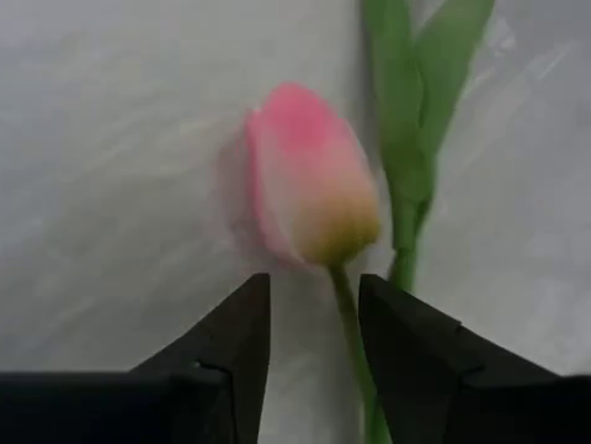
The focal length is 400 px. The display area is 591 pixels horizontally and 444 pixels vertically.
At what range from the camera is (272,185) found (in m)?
0.11

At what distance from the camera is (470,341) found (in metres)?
0.07

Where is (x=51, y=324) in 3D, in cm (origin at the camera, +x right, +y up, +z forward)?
(-5.9, -2.5, 9.3)

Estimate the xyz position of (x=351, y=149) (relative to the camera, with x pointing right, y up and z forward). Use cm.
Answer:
(1.5, 2.0, 11.2)

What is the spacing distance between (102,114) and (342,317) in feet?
0.29

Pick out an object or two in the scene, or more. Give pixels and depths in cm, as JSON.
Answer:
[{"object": "pink tulip bud", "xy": [309, 185], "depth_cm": 10.6}]

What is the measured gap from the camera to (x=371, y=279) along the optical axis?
102 mm

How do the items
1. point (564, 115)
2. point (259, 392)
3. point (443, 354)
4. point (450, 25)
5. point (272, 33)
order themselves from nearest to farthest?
point (443, 354) → point (259, 392) → point (272, 33) → point (450, 25) → point (564, 115)

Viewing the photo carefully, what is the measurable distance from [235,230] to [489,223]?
0.09m

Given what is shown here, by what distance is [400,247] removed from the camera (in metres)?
0.13

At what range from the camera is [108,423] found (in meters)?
0.04

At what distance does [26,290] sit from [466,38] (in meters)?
0.16

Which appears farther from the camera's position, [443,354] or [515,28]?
[515,28]

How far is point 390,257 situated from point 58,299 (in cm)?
9.6

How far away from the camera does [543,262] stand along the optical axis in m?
0.16

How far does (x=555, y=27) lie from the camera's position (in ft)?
0.53

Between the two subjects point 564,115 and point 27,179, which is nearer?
point 27,179

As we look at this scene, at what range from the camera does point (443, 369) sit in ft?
0.20
